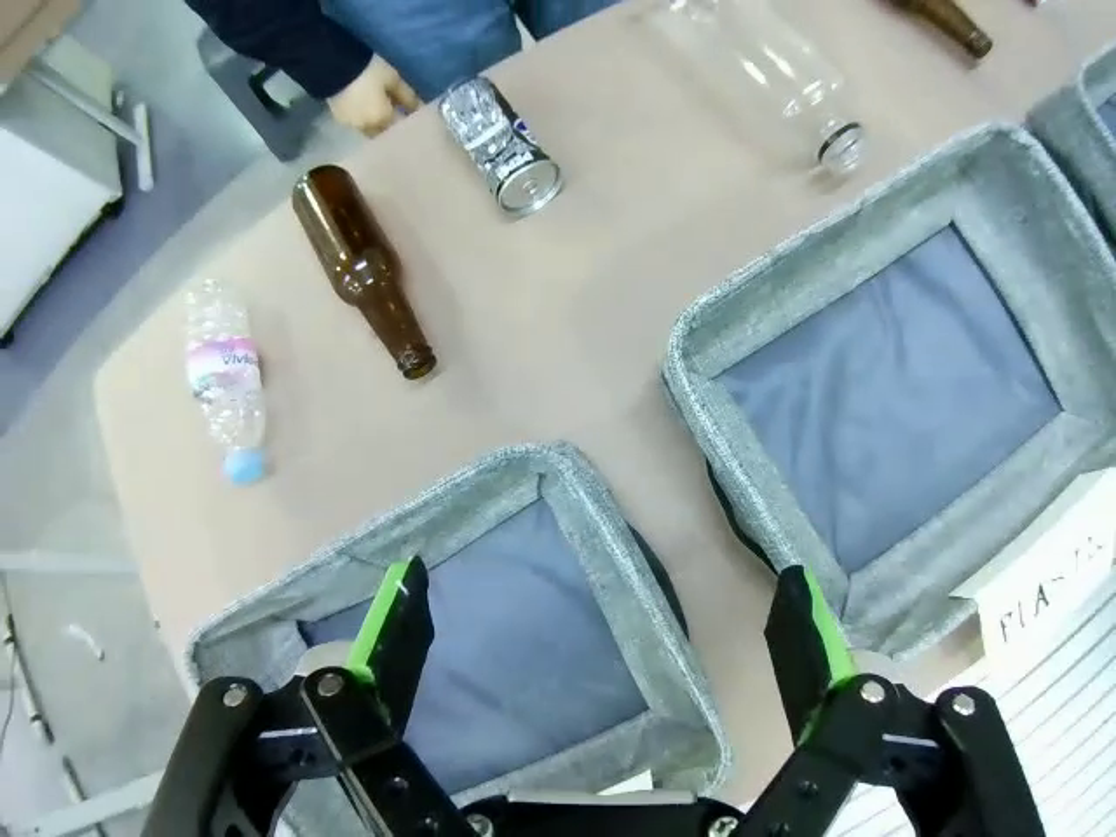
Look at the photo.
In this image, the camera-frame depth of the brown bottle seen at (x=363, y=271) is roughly 426 mm.
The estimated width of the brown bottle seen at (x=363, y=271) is 51 mm.
